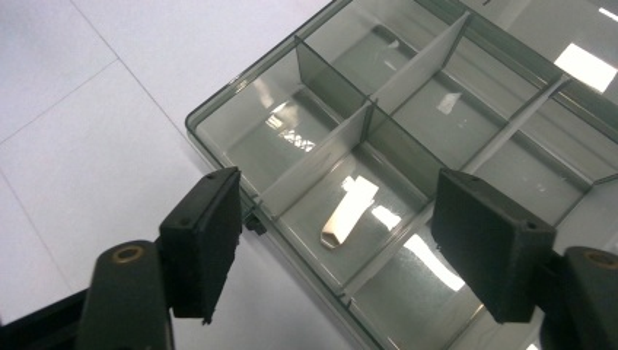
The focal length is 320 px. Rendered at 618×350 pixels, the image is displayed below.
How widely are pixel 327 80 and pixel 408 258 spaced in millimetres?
94

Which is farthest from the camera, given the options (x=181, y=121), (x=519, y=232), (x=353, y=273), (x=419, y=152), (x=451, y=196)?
(x=181, y=121)

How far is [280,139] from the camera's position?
0.569ft

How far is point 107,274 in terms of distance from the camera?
60mm

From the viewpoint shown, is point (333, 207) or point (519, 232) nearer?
point (519, 232)

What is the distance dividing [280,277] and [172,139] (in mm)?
98

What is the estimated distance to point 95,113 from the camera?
0.619 ft

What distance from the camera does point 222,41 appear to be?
19.7 centimetres

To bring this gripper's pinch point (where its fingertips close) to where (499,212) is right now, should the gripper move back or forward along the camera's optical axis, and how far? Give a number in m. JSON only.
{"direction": "back", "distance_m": 0.043}

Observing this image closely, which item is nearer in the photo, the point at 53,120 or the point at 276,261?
the point at 276,261

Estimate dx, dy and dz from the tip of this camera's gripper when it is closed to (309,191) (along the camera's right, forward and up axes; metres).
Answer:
(-0.008, 0.051, -0.002)

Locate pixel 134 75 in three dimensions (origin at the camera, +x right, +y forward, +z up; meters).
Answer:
(-0.107, 0.195, 0.061)

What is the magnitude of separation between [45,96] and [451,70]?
9.60 inches

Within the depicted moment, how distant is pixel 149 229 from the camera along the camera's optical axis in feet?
0.542

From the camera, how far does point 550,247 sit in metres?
0.064

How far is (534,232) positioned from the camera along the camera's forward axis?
6.3 cm

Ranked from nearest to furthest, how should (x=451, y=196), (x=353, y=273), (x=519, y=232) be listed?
(x=519, y=232) → (x=451, y=196) → (x=353, y=273)

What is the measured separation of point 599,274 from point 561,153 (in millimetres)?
132

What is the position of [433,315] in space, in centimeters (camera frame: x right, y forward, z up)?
(5.7, 14.4, -6.4)

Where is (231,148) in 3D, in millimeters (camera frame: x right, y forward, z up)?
(-42, 174, 15)

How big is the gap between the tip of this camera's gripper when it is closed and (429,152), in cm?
4.3

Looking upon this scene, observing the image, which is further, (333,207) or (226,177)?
(333,207)

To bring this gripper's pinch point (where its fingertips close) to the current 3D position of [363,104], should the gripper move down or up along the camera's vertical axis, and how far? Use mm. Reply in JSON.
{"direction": "up", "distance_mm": 37}

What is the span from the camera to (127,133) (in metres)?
0.183

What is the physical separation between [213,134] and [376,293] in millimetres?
110

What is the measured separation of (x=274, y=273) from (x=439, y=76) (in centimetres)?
13.9

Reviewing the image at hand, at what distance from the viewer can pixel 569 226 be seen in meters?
0.148
